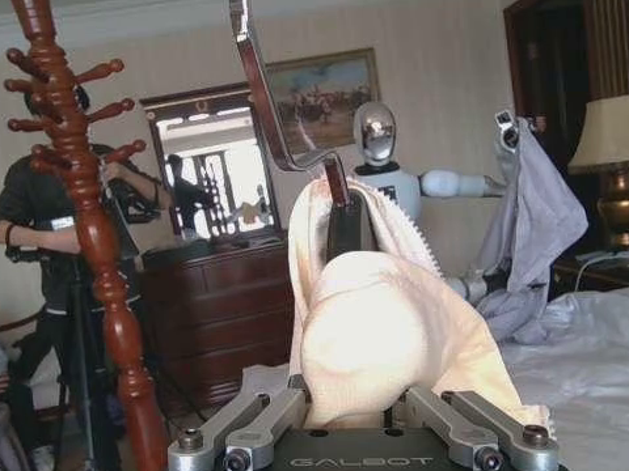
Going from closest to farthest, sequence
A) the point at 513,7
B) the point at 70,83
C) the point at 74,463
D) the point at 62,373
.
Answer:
the point at 70,83
the point at 62,373
the point at 74,463
the point at 513,7

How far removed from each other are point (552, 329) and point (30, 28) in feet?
5.454

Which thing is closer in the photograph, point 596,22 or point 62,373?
point 62,373

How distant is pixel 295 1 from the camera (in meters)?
3.480

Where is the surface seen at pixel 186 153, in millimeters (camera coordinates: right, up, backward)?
(-834, 532, -3414)

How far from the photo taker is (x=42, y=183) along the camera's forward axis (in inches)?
73.55

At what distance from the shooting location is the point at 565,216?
1.352 m

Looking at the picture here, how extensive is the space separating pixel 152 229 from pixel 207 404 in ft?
3.927

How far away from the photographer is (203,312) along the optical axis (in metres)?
3.081

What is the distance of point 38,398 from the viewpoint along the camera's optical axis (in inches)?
106.32

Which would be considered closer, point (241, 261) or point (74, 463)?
point (74, 463)

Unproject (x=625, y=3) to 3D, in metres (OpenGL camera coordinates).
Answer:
(1.522, 1.135, -2.561)

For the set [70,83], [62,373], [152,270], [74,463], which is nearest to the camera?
[70,83]

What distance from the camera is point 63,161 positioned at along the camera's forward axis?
3.684ft

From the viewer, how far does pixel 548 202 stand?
1370 millimetres

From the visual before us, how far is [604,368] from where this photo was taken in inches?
50.99

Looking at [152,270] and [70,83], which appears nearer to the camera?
[70,83]

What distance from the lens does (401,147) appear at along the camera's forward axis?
144.92 inches

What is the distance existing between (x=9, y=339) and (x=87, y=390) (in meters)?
1.956

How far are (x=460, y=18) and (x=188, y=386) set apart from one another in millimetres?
3061

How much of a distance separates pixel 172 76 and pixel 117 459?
235.6cm

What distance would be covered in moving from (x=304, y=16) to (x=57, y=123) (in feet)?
8.940

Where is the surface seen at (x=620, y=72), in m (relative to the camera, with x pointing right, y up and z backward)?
(1.570, 0.835, -2.668)
